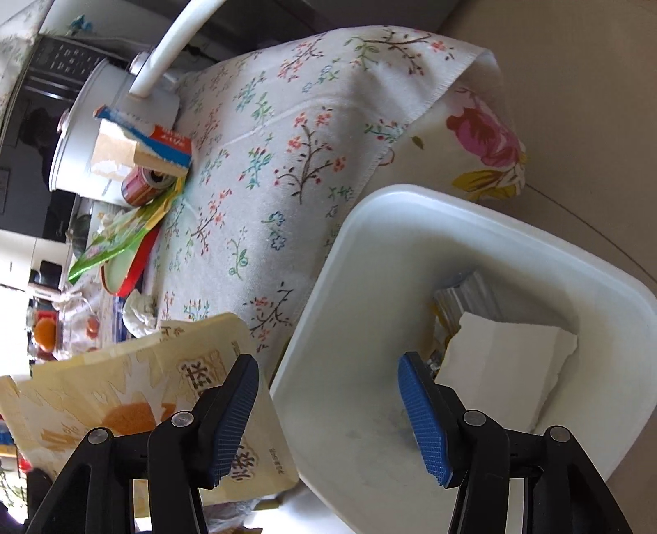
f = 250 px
From the camera's point of view, which is nearer: the point at column 276, row 296 or the point at column 365, row 356?
[a] the point at column 365, row 356
[b] the point at column 276, row 296
[b]
Work out how far the point at column 175, row 107 is from the camera's viewpoint.
[a] 0.608 m
[b] 0.214 m
[c] 0.361 m
[c]
Distance from the point at column 276, row 296 to the point at column 507, row 225?
[a] 0.079 m
[b] 0.143 m
[b]
